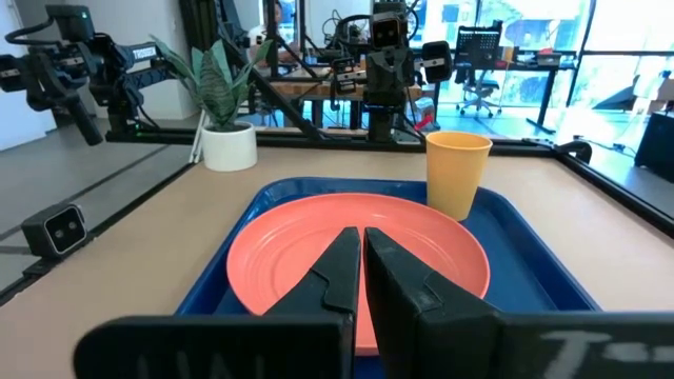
**Question:** Please tell me the depth of pixel (x=500, y=105) as seen from the camera. (Unit: feet) Round it. Use a full sentence.
**Answer:** Pixel (x=500, y=105) is at a depth of 13 ft.

**Question:** Tell me how far into the scene pixel (x=541, y=67) sits, measured from the camera. (Unit: feet) Round it. Use a full sentence.
**Answer:** In this image, the depth of pixel (x=541, y=67) is roughly 11 ft.

**Question:** quick q: pixel (x=138, y=21) under 6 ft from the cam? Reply YES or NO.
**Answer:** NO

**Question:** How much distance separates the camera from pixel (x=544, y=84) (feet)? Round it. Use a full sentence.
**Answer:** In this image, the depth of pixel (x=544, y=84) is roughly 13 ft.

**Question:** What depth would a depth sensor at the camera report for pixel (x=249, y=262) (feet)? Round it. Use a full sentence.
**Answer:** The scene depth at pixel (x=249, y=262) is 1 ft.

**Question:** Measure pixel (x=541, y=67) to pixel (x=500, y=105), straight line. (Unit: feet) Round it. Use a full sentence.
**Answer:** Between pixel (x=541, y=67) and pixel (x=500, y=105), the distance is 2 ft.

